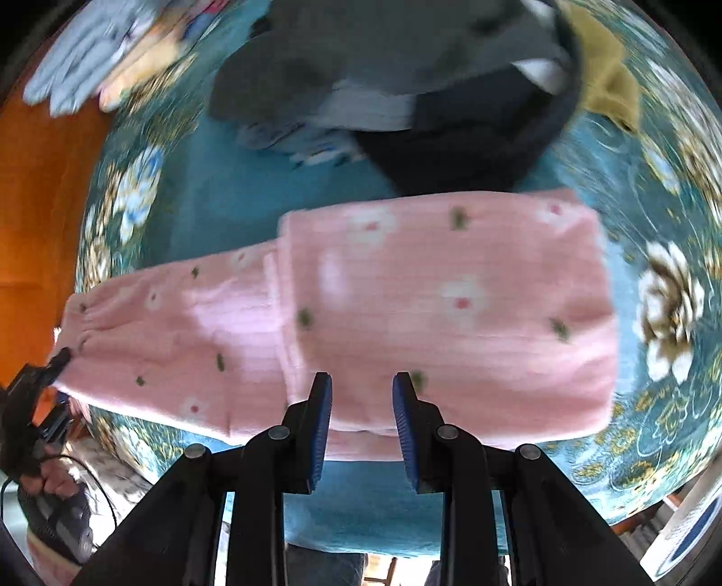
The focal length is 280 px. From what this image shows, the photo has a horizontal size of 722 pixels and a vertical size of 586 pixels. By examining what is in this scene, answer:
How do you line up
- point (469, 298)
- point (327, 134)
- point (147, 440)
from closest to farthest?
point (469, 298)
point (327, 134)
point (147, 440)

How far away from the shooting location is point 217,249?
314mm

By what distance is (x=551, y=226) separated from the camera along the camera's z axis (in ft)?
0.531

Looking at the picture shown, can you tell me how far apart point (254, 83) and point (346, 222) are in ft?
0.648

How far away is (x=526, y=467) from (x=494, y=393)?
0.116m

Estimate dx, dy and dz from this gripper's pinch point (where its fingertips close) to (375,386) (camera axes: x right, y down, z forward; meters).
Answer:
(0.010, 0.017, 0.056)

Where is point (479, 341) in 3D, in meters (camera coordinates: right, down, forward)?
(0.079, 0.022, 0.171)

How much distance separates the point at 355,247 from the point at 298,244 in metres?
0.047

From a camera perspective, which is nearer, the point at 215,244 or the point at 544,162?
the point at 544,162

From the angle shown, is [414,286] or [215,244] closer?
[414,286]

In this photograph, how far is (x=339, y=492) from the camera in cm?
25.7

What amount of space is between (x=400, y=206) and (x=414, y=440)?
0.552 ft

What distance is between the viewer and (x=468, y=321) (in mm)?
176

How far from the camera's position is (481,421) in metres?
0.157

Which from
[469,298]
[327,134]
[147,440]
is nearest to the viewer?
[469,298]

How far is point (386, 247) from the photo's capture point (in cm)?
19.8

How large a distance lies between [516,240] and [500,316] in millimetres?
56

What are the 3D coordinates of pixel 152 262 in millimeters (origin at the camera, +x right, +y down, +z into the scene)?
(-328, -72, 350)

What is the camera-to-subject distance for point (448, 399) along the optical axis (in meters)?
0.169

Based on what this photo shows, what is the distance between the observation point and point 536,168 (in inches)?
8.23

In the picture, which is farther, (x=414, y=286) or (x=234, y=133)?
(x=234, y=133)

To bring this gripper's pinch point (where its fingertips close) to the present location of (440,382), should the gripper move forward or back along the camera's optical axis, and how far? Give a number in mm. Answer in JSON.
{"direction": "forward", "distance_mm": 46}

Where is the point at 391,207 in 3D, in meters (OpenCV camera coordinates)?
(0.024, -0.076, 0.199)

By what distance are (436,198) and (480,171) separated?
74mm

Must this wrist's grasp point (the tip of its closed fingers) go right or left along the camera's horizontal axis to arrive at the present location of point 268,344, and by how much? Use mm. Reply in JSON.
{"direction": "left", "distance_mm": 83}

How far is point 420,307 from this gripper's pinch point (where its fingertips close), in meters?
0.080

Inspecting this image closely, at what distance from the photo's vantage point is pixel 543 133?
0.180m
